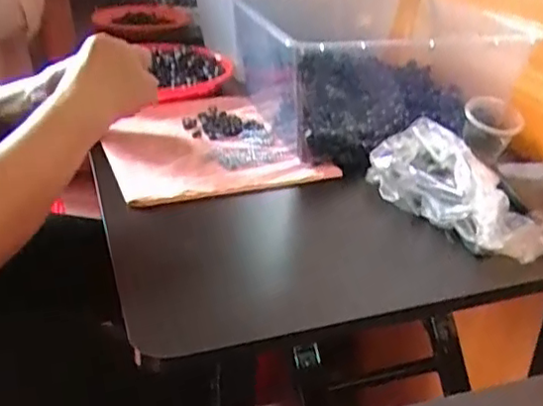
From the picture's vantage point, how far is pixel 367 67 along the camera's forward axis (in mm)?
871

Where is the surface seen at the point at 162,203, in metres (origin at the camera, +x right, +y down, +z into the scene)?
(-0.111, 0.000, 0.641)

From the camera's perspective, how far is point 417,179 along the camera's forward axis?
58.5 cm

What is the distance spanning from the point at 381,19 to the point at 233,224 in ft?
1.75

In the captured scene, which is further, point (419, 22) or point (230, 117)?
point (419, 22)

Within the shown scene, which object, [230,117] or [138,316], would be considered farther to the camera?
[230,117]

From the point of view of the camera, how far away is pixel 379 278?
63.0 centimetres

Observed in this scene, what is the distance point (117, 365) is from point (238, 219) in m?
0.18

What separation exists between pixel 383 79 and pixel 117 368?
0.53m

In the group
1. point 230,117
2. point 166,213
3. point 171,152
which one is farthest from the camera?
point 230,117

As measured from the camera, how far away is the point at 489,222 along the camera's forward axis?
55.8 centimetres

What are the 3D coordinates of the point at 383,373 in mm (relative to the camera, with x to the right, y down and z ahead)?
(118, 179, 660)

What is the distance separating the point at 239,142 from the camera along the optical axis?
76.9 cm

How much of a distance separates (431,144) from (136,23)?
31.52 inches

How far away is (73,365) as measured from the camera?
1.925ft

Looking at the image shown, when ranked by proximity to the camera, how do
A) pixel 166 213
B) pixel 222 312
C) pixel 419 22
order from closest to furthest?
pixel 222 312 < pixel 166 213 < pixel 419 22

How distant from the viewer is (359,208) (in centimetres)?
66.7

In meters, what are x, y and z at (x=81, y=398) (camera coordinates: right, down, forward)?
(-0.185, 0.191, 0.616)

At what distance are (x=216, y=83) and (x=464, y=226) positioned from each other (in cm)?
48.9

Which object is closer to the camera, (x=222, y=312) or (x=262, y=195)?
(x=222, y=312)

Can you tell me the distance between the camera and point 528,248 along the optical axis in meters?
0.56

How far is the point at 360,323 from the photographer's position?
0.49 metres

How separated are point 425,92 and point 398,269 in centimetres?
30.6
